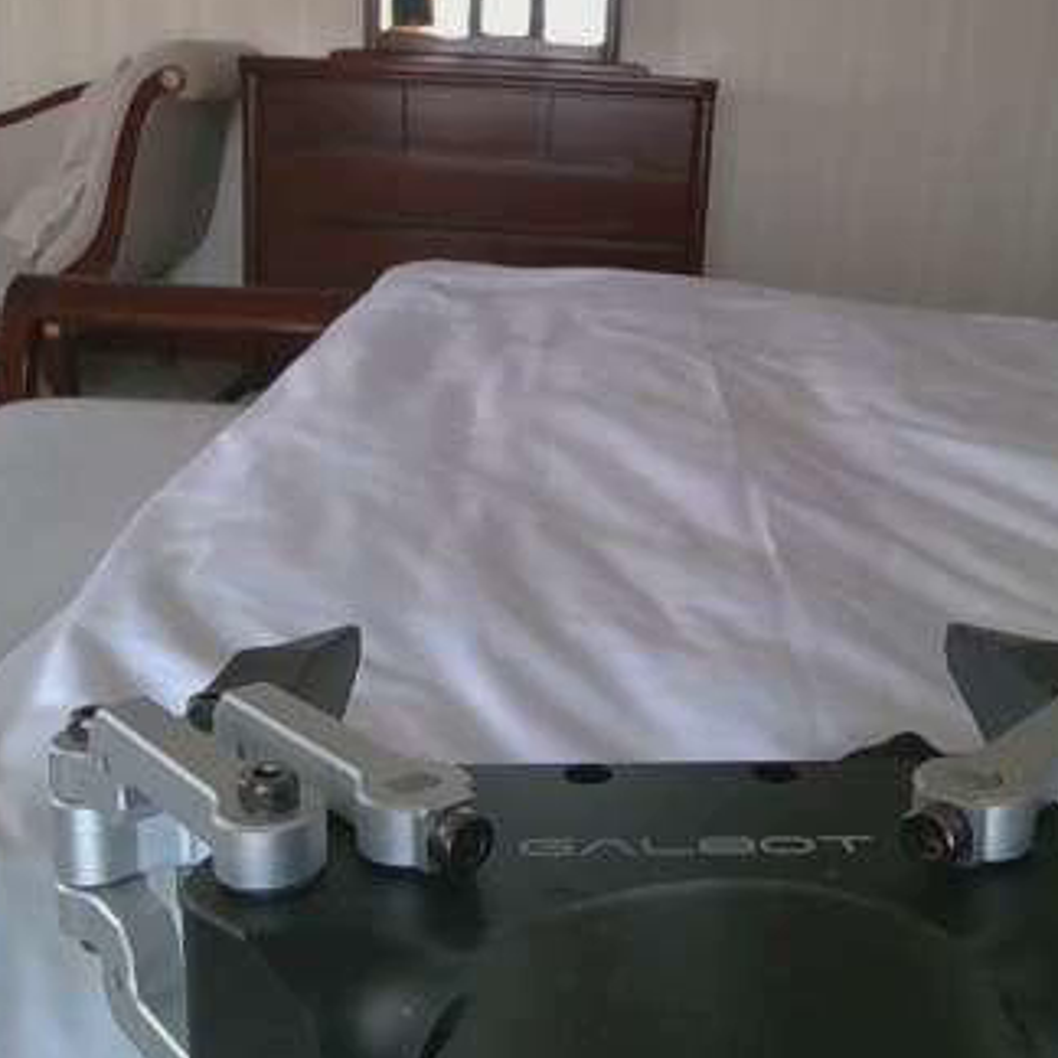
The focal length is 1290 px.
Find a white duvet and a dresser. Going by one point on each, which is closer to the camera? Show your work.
White duvet: pixel (628, 517), depth ≈ 86.8 cm
Dresser: pixel (390, 158), depth ≈ 315.9 cm
Compare the depths: 86.8 < 315.9
Answer: white duvet
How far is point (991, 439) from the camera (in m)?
1.052
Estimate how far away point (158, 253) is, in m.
3.168
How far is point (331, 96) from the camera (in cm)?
312.7
